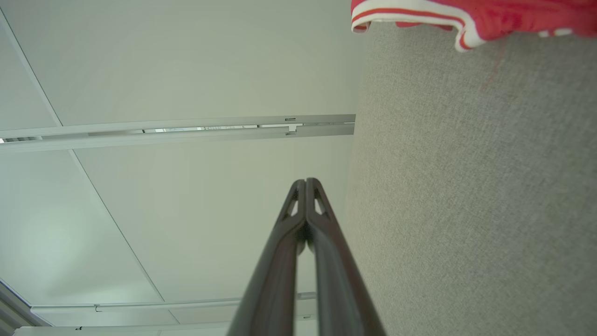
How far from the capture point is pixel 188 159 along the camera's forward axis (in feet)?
2.710

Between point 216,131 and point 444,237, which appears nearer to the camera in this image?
point 444,237

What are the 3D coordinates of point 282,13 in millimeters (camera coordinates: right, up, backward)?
(-43, 419, -619)

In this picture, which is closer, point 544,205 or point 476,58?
point 544,205

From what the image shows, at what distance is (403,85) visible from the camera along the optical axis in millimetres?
243

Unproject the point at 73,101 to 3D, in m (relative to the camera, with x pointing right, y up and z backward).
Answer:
(-0.718, 0.209, -0.701)

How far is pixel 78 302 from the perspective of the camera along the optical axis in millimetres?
1287

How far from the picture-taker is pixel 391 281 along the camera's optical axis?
0.283 metres

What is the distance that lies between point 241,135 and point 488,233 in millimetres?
723

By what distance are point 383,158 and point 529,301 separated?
193 mm

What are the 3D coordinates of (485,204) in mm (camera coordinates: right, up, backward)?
(124, -25, -149)

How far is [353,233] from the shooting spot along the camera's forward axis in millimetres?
444

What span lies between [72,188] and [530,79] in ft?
4.183

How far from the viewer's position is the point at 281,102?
0.747 meters

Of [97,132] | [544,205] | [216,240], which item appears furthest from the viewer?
[216,240]

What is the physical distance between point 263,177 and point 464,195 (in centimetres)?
75.9

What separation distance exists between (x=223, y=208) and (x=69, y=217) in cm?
68.1

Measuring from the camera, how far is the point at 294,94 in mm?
736

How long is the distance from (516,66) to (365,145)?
0.793ft

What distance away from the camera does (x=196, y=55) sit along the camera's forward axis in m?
0.658

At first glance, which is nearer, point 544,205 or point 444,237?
point 544,205

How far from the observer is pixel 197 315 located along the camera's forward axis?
139.2cm

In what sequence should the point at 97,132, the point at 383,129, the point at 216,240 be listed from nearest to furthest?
1. the point at 383,129
2. the point at 97,132
3. the point at 216,240
